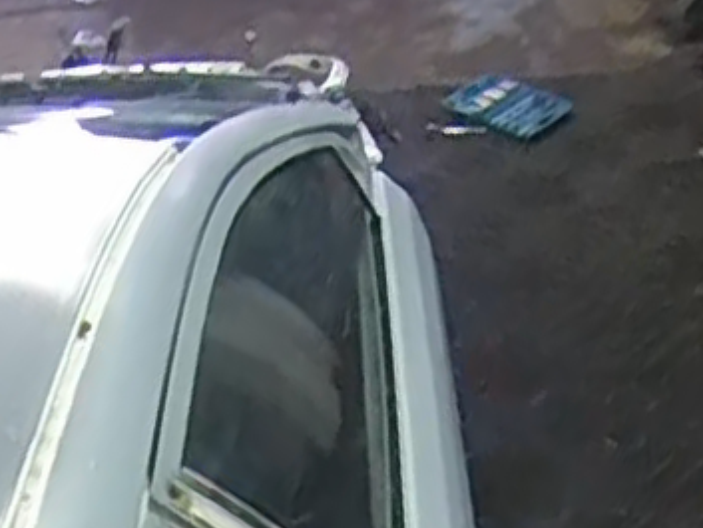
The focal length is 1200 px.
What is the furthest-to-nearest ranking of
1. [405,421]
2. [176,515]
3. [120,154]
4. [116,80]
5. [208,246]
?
1. [116,80]
2. [405,421]
3. [120,154]
4. [208,246]
5. [176,515]

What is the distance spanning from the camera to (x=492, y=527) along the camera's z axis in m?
2.240

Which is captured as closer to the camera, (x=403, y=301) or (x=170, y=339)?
(x=170, y=339)

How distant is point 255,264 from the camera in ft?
6.587

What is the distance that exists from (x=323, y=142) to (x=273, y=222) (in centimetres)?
20.6

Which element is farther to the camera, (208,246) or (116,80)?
(116,80)

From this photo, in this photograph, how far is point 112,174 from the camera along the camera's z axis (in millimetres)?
1278

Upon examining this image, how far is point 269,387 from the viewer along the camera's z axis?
7.266ft

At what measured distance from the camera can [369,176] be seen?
188.1 cm

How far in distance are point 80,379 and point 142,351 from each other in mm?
78

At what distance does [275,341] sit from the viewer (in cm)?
214.6

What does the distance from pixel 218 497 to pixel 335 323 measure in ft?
3.854

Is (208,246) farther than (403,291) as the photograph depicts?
No

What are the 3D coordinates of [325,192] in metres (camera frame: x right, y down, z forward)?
(-0.039, -0.109, 1.830)

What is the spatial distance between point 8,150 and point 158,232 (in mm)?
209

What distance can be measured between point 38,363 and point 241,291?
1.107 m

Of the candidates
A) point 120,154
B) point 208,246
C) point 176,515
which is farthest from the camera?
point 120,154

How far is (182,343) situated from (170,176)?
28.2 centimetres

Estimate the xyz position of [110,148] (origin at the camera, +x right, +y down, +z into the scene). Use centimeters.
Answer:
(-25.8, -12.4, 129.9)

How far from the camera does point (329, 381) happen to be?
86.42 inches

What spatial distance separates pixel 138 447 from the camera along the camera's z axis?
932 mm

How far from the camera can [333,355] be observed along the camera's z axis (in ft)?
7.091

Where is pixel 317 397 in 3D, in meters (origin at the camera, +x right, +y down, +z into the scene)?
(-0.063, 0.247, 2.218)
